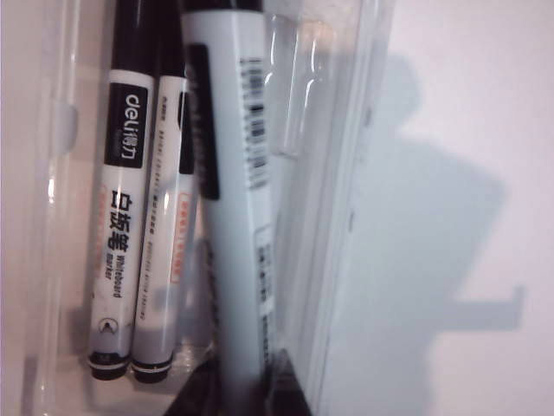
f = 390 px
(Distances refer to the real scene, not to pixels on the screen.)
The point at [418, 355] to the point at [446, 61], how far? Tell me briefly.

Somewhere around 0.12 metres.

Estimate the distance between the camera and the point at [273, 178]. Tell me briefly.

I'd say 0.15 metres.

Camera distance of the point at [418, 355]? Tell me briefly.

The depth is 0.17 metres.

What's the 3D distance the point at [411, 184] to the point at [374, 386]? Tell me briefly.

The distance is about 0.09 metres.

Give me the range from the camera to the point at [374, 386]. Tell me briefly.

0.17 metres from the camera.

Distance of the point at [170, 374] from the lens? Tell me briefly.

That's 0.16 metres.

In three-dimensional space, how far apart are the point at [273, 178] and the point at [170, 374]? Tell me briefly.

Straight line: 0.09 metres.

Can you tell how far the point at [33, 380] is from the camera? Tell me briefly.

Somewhere near 0.16 metres.

